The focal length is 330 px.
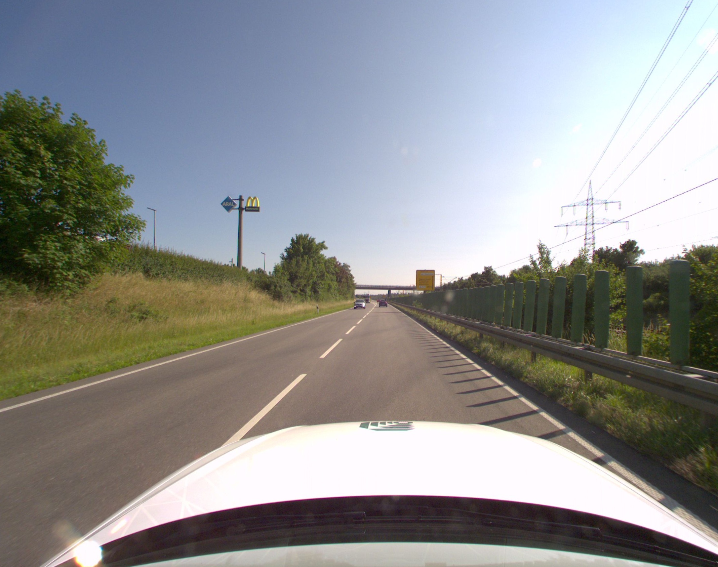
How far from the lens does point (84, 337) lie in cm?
968

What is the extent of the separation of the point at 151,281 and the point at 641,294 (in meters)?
23.2

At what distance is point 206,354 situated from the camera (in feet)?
31.1

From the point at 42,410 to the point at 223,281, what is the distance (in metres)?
24.9

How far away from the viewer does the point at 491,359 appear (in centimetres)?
779

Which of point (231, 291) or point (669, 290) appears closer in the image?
point (669, 290)

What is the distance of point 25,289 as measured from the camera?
10.5m

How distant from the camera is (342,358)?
8.40 m

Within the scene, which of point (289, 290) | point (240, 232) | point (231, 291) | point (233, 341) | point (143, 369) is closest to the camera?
point (143, 369)

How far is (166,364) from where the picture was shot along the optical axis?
8031 millimetres

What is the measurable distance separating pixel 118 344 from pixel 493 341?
11.6 m

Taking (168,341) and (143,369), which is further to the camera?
(168,341)

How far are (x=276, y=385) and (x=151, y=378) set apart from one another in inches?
110

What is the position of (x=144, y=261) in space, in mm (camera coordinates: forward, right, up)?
(20337, -12552, 1249)

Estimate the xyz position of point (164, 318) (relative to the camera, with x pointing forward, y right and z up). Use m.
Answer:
(14.68, -8.30, -1.51)

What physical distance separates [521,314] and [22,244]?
15.4 metres

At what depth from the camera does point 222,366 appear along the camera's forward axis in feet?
25.0

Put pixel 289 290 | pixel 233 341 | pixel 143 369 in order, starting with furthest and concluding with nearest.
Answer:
pixel 289 290 > pixel 233 341 > pixel 143 369

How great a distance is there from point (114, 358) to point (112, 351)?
1571 millimetres

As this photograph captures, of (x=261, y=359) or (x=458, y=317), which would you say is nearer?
(x=261, y=359)

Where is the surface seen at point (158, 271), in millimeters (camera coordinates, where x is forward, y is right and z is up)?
(21438, -12420, 706)

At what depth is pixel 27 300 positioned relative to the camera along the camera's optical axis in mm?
10776

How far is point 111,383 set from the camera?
20.8 ft
